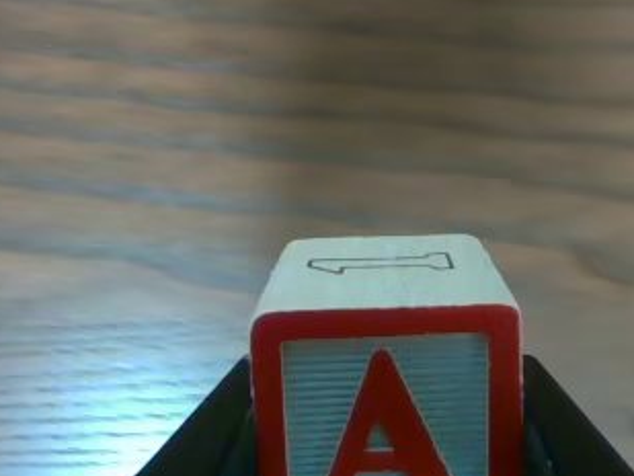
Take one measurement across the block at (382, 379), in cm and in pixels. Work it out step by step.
Physical size ≈ 3.0 cm
Edges: (253, 379), (522, 379)
Size in the image = 522 - 253 = 269 px
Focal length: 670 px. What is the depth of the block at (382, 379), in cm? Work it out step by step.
Depth = focal length × physical size / size in the image = 670 × 3.0 / 269 = 7.5 cm
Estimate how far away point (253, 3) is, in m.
0.17
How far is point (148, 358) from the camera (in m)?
0.16
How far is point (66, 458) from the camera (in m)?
0.16
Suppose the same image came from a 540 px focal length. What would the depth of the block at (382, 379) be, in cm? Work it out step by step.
Depth = focal length × physical size / size in the image = 540 × 3.0 / 269 = 6.0 cm
